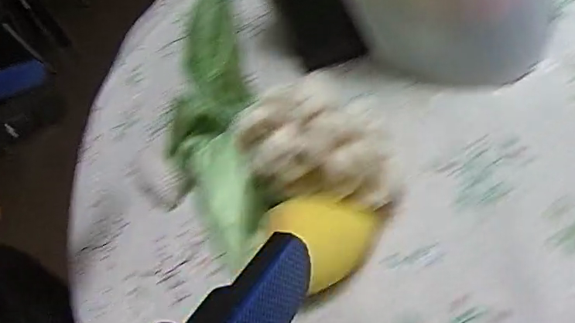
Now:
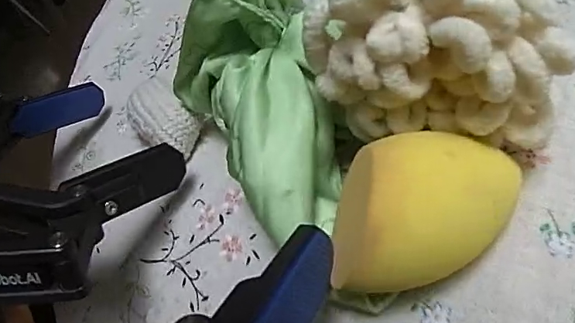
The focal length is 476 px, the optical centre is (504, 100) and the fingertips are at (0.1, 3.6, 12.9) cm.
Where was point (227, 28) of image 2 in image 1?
[198, 119]
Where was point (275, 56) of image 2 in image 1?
[226, 142]
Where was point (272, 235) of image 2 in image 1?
[227, 256]
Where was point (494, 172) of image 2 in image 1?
[349, 225]
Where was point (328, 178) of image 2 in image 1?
[260, 218]
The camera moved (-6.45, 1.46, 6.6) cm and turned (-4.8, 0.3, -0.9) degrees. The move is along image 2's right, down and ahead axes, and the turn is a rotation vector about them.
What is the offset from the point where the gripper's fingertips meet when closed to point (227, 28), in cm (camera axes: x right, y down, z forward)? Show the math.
Match in image 1: (198, 119)
Lens distortion: too large to triangulate
Estimated depth ≈ 13.6 cm
Right of the camera ≈ -9.1 cm
Down from the camera ≈ -2.4 cm
Offset = (right, down, depth) − fingertips = (-9.1, -2.4, 13.6) − (0.1, 3.6, 12.9) = (-9.2, -6.0, 0.7) cm
Between the fingers? no
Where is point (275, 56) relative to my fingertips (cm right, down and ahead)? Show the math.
Match in image 1: (226, 142)
Lens distortion: too large to triangulate
Estimated depth ≈ 13.2 cm
Right of the camera ≈ -6.9 cm
Down from the camera ≈ -1.3 cm
Offset = (right, down, depth) − fingertips = (-6.9, -1.3, 13.2) − (0.1, 3.6, 12.9) = (-7.0, -4.9, 0.3) cm
Between the fingers? no
